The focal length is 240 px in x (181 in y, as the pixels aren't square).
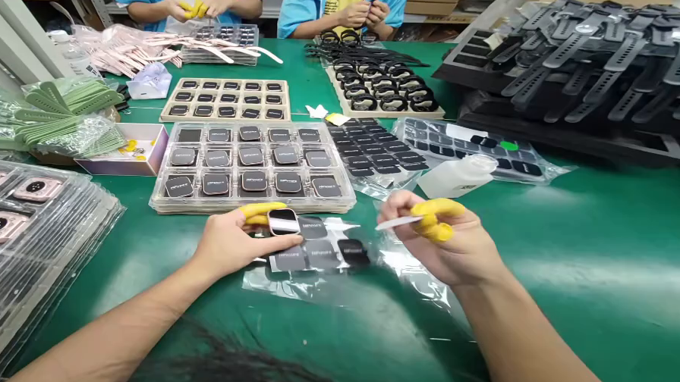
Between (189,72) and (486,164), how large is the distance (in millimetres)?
750

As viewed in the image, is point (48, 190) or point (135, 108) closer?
point (48, 190)

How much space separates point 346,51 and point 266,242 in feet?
2.813

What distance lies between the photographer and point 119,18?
3.656 ft

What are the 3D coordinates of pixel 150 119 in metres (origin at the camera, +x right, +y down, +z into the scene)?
(-0.409, -0.212, 0.421)

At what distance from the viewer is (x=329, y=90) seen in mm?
656

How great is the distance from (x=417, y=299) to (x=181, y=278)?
30.2 centimetres

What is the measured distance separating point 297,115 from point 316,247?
404 mm

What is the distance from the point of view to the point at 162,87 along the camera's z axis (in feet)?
1.520

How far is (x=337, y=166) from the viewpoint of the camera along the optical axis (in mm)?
422

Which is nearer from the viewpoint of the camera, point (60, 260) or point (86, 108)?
point (60, 260)

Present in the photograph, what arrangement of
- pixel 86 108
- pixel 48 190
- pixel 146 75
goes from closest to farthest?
pixel 48 190, pixel 86 108, pixel 146 75

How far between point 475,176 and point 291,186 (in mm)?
271

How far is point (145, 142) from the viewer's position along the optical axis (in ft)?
1.230

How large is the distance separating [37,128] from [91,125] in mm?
71

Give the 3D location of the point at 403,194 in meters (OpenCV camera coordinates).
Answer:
(0.065, 0.004, 0.327)

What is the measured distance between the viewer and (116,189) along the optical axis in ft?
0.998

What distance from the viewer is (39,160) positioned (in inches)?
10.95

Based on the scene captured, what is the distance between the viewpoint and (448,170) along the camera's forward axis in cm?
46.8

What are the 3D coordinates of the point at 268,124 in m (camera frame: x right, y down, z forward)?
(-0.129, -0.169, 0.441)

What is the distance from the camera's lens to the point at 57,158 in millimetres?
289

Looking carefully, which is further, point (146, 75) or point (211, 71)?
point (211, 71)

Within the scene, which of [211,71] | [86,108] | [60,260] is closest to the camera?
[60,260]
